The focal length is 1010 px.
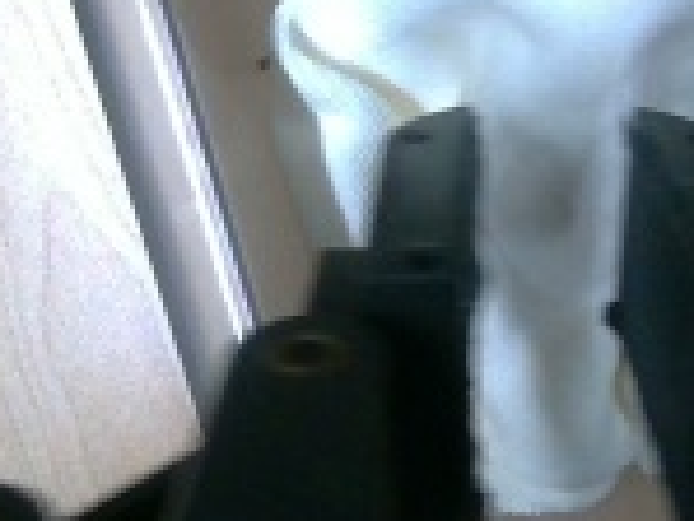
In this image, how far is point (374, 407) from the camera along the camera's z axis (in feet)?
0.227

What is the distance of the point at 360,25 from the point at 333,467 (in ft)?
0.232

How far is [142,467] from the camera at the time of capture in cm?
20.4

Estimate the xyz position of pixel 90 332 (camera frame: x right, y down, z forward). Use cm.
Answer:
(-4.7, 1.3, 19.7)

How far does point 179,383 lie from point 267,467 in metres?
0.136

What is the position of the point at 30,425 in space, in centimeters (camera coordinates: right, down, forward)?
(-6.0, 3.1, 20.4)

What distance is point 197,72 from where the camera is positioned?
0.335 ft

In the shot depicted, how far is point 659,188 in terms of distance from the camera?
92mm

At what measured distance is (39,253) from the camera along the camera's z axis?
0.193 metres

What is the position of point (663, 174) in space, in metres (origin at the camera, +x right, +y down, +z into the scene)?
(0.030, -0.008, 0.093)

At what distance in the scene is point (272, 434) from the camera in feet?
0.221

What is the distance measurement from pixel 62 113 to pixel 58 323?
0.040 metres

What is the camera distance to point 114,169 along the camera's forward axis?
187mm

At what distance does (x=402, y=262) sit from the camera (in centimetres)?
8.2

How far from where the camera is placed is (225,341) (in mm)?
100
